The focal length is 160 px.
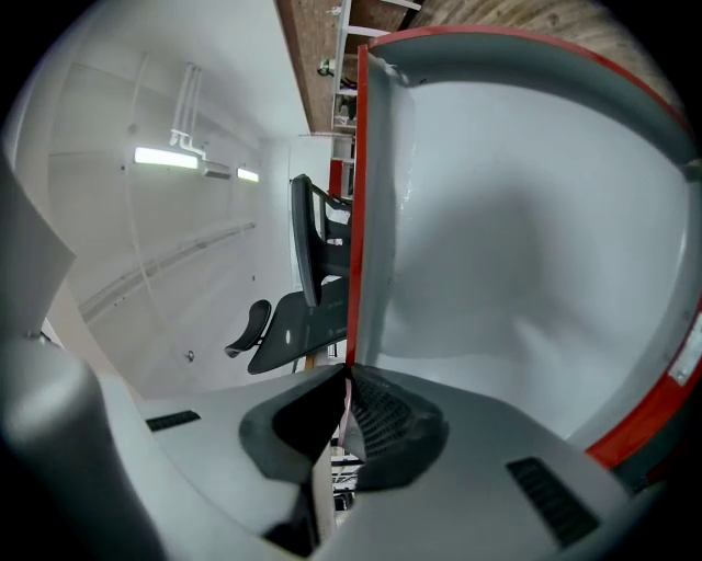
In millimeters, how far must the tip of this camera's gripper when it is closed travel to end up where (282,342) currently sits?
566

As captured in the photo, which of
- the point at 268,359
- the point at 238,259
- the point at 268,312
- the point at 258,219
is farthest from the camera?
the point at 258,219

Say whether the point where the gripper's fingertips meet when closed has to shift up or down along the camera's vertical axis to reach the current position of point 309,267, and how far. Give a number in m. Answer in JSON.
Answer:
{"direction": "up", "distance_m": 0.080}

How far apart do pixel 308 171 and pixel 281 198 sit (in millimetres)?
1267

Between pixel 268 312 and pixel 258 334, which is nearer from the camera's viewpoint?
pixel 258 334

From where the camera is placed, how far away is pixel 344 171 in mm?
4437

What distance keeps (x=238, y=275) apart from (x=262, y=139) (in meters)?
4.279

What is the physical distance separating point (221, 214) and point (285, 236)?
243.8 cm

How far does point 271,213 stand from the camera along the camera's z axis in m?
5.113

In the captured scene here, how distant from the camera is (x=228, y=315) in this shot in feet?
12.399

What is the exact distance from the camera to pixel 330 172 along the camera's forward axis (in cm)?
433.3

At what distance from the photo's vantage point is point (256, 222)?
17.046ft

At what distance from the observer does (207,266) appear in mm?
2994

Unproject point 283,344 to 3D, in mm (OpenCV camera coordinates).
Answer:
(-248, 224, 575)

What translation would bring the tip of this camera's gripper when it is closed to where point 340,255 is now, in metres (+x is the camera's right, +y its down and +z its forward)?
(-0.011, -0.105, 0.194)

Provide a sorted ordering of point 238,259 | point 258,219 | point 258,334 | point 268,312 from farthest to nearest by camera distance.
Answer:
point 258,219 → point 238,259 → point 268,312 → point 258,334

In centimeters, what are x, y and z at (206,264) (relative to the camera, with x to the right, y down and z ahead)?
(-312.7, -43.2, 295.4)

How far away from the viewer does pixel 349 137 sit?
3963 millimetres

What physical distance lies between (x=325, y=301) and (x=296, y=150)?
565.7 cm

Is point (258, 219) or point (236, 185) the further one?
point (258, 219)

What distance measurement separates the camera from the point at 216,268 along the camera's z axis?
10.848 ft

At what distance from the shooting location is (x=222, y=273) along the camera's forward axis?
3.532 metres

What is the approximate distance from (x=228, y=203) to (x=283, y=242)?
7.797 ft

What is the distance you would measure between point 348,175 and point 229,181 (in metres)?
3.371

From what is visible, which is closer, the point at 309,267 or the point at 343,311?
the point at 309,267

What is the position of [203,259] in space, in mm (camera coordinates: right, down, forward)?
(-3117, -538, 2839)
